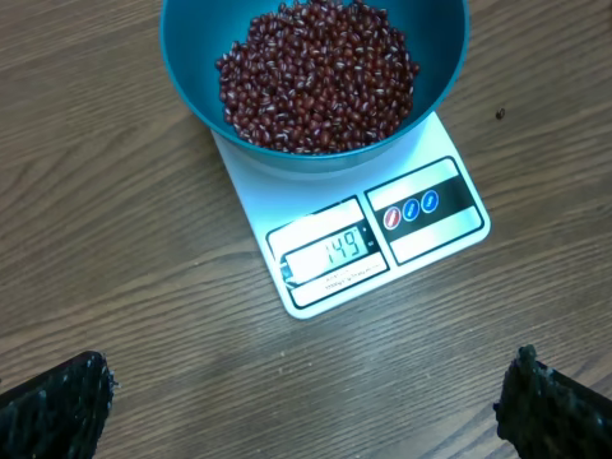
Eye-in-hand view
The range from the camera to the white scale located at (421, 242) is 27.9 centimetres.
The blue bowl located at (190, 54) appears at a camera distance of 24.9 centimetres.
Of the point at (148, 40) and the point at (86, 372), the more remote from the camera is the point at (148, 40).
From the lens, the point at (233, 404) is about 27.3 centimetres away.
Judging by eye, the point at (236, 129) is 26.7 centimetres from the camera.
In the real scene, the blue bowl located at (190, 54) and the white scale located at (421, 242) are separated by 18.9 centimetres, point to point.
